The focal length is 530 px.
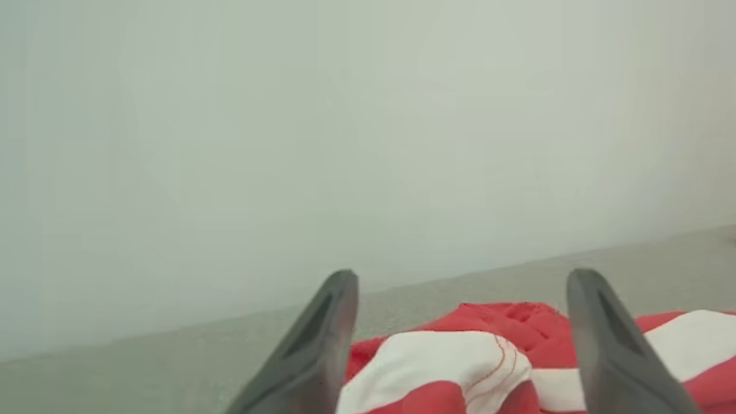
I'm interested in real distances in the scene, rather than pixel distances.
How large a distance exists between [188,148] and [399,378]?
381 mm

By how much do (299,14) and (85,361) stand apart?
0.323 meters

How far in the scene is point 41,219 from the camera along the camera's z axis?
0.494m

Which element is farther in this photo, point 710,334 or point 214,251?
point 214,251

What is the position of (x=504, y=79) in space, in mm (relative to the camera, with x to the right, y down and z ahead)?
(145, -136, 555)

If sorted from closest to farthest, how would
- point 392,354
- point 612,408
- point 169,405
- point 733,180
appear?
point 612,408 → point 392,354 → point 169,405 → point 733,180

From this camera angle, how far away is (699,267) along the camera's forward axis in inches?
16.78

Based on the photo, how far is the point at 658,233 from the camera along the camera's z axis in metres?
0.675

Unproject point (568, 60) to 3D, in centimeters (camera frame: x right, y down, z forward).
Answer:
(22.0, -16.3, 56.7)

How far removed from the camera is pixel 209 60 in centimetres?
48.6

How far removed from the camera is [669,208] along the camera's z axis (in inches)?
26.30

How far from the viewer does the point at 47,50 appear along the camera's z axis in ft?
1.500

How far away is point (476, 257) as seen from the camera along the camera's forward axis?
61.6 cm

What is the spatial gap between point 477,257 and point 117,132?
0.384m

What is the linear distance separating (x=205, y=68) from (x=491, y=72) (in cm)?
27.6

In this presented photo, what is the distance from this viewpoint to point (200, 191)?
20.41 inches

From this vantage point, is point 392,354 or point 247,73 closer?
point 392,354

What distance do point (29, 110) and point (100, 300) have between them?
0.177m

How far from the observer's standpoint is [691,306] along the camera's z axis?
1.181 feet

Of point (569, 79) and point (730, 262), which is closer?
point (730, 262)

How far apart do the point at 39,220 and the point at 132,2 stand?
20.2 centimetres

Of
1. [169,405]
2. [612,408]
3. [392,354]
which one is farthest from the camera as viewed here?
[169,405]

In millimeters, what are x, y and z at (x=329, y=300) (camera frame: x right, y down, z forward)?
(-7, 17, 98)
